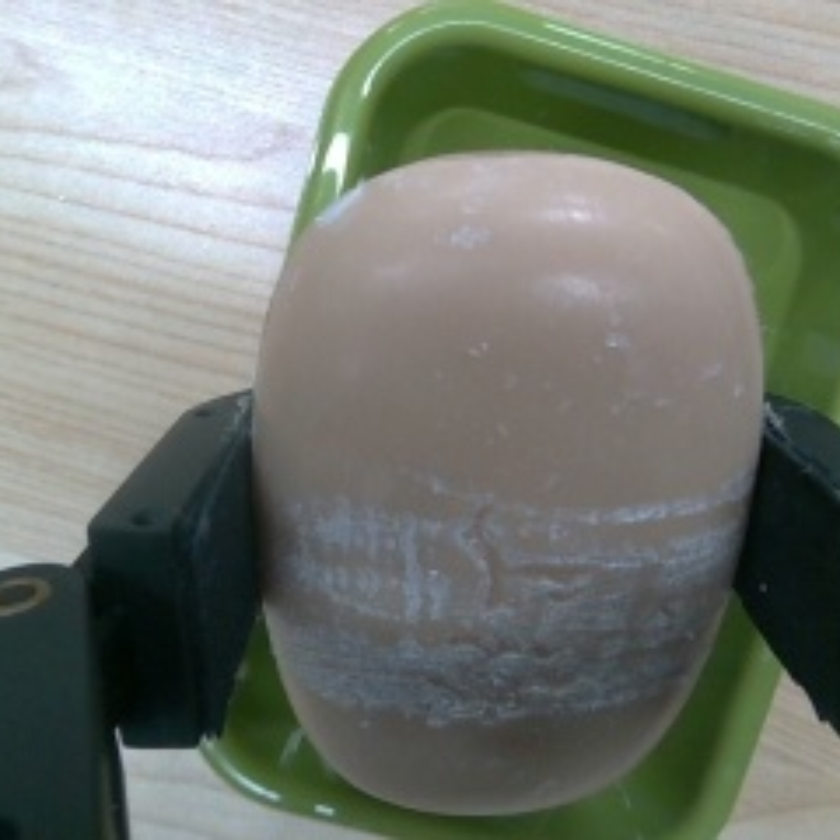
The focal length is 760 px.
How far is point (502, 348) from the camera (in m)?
0.070
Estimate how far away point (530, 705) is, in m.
0.082
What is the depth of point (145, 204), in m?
0.143
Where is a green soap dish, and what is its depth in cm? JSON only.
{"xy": [474, 78], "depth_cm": 11.5}
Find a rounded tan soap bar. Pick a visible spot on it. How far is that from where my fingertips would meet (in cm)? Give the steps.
Where the fingertips would meet: pixel (510, 463), depth ≈ 11.2 cm
Rounded tan soap bar: pixel (509, 372), depth ≈ 7.0 cm
Ahead = object depth − fingertip depth = 7.0 − 11.2 = -4.2 cm
Right of the fingertips ≈ -0.3 cm
Down from the fingertips ≈ -1.1 cm
Straight-line distance = √(ahead² + right² + down²) = √((-4.2)² + (-0.3)² + (-1.1)²) = 4.4 cm
